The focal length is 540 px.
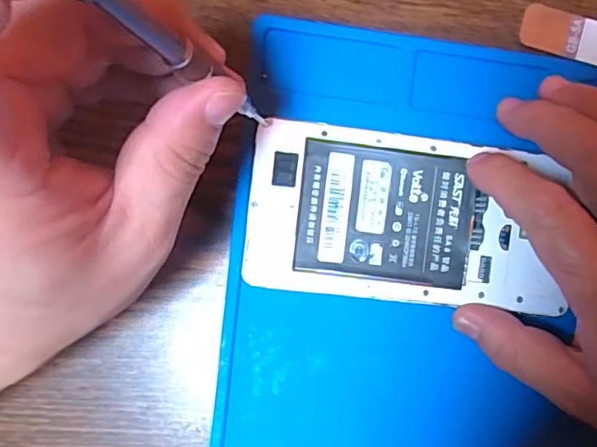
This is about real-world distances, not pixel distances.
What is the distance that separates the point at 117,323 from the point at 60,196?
3.97 inches

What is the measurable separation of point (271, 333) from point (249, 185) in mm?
64

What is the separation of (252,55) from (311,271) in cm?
9.4

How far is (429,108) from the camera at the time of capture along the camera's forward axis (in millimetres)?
235

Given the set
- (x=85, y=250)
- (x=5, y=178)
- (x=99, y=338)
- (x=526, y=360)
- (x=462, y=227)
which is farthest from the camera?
(x=99, y=338)

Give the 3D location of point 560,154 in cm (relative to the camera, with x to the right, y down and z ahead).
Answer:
(10.1, -2.7, 19.9)

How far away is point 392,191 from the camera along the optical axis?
0.759 feet

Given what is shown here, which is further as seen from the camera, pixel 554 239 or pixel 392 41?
pixel 392 41

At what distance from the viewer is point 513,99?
0.729ft

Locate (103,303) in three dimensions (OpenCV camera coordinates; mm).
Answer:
(-62, 28, 195)

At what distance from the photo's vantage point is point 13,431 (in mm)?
256

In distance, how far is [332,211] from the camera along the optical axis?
235 millimetres

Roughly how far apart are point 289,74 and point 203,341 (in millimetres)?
121

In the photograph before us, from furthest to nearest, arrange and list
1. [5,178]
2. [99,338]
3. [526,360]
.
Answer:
[99,338]
[526,360]
[5,178]

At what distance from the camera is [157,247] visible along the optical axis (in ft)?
0.637

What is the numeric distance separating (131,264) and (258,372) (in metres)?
0.079

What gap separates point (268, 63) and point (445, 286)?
120mm

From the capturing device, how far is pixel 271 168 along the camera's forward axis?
236mm

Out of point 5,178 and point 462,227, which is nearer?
point 5,178

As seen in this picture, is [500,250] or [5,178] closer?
[5,178]

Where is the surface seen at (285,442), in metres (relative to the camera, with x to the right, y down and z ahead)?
(-0.005, 0.098, 0.239)

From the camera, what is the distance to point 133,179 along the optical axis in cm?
18.5

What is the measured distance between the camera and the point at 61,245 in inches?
6.64
